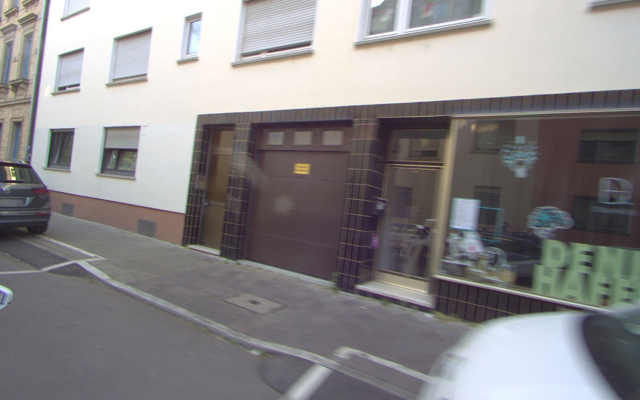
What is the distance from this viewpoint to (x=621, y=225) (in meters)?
4.35

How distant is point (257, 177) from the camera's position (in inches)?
285

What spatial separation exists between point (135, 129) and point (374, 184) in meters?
7.60

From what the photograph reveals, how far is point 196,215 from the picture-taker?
7.94 metres

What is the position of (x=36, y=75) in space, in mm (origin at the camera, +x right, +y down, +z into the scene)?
(-11340, -5096, 13097)

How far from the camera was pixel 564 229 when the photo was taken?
4529 millimetres

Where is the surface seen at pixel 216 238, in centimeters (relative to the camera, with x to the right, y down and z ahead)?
(-249, 67, 778)

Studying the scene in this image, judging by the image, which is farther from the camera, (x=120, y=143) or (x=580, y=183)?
(x=120, y=143)

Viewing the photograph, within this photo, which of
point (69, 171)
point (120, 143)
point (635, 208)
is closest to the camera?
point (635, 208)

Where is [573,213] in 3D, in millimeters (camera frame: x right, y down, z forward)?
(3331, 57, 4352)

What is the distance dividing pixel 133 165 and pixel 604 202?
10681 millimetres

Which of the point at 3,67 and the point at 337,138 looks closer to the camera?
the point at 337,138

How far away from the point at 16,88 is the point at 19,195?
38.3ft

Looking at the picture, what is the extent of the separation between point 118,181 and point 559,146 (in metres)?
10.6

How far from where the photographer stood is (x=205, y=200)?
8.10 m

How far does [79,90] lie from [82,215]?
4240mm

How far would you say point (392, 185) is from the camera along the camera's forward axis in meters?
6.80

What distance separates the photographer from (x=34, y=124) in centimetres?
1305

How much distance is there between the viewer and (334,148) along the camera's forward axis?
6237 millimetres

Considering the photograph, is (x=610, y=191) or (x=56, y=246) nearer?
(x=610, y=191)

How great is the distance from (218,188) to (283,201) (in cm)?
257

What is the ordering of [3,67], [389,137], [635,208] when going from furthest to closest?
[3,67]
[389,137]
[635,208]

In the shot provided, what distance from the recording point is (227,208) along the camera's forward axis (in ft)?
23.8
